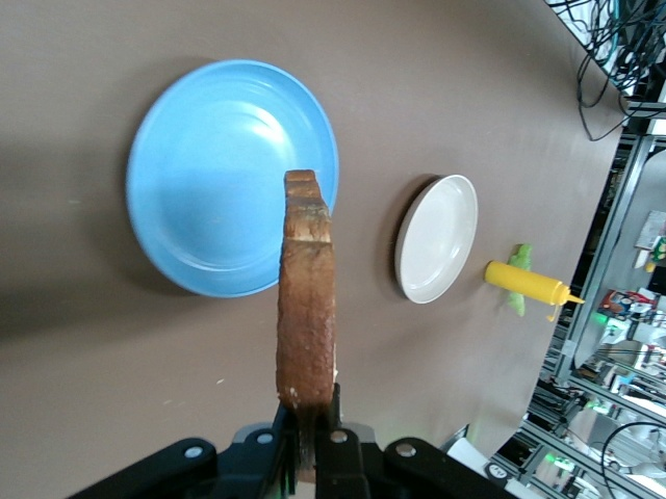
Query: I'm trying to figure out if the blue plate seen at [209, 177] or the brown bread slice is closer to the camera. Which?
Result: The brown bread slice.
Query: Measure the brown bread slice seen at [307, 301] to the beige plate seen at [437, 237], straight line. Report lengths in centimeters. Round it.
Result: 55 centimetres.
